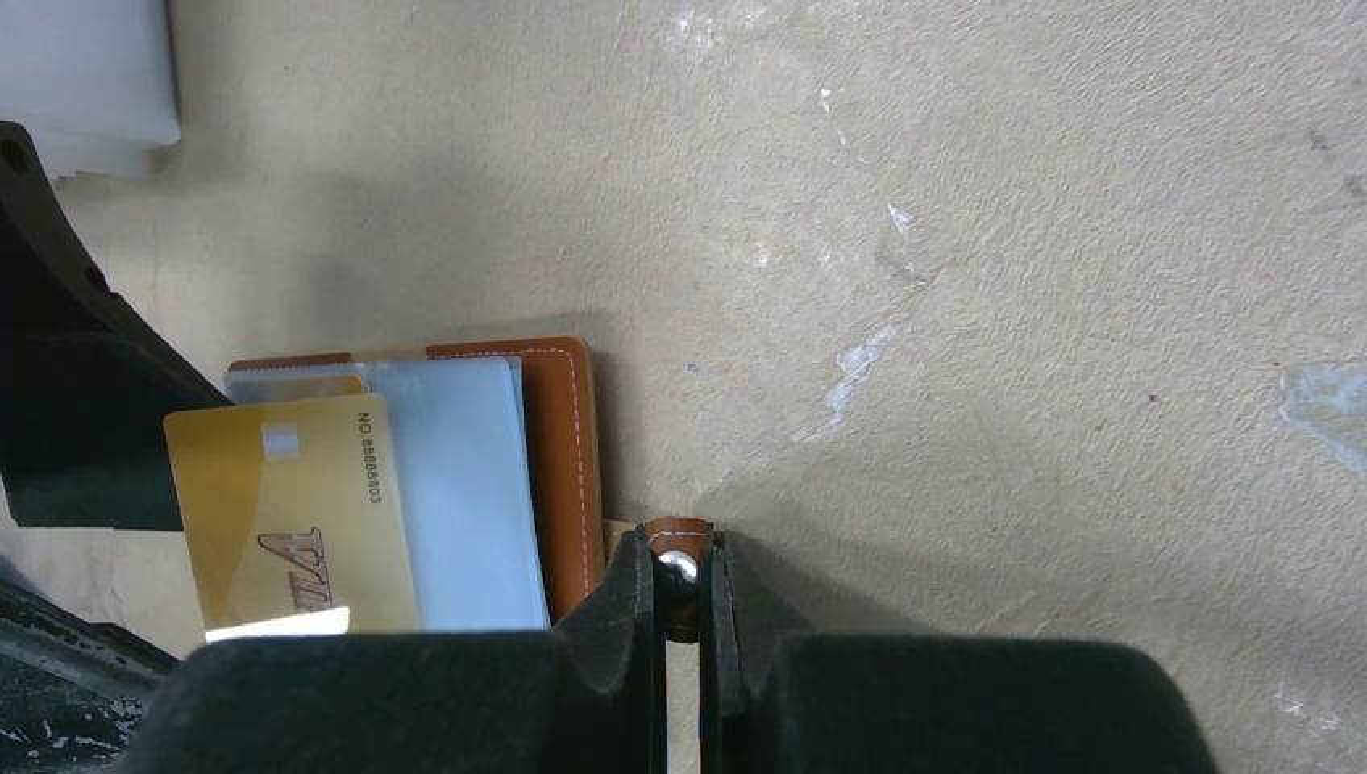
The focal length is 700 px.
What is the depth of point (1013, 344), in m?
0.120
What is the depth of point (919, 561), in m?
0.132
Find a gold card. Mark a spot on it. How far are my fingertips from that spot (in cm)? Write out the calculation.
Where the fingertips would meet: at (687, 521), depth: about 14.8 cm
Gold card: at (282, 466), depth: about 18.2 cm
Ahead = object depth - fingertip depth = 18.2 - 14.8 = 3.4 cm
Right of the fingertips: about -10.7 cm
Down from the fingertips: about -0.8 cm
Straight-line distance = sqrt(ahead^2 + right^2 + down^2) = sqrt(3.4^2 + (-10.7)^2 + (-0.8)^2) = 11.3 cm
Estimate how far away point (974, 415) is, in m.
0.125
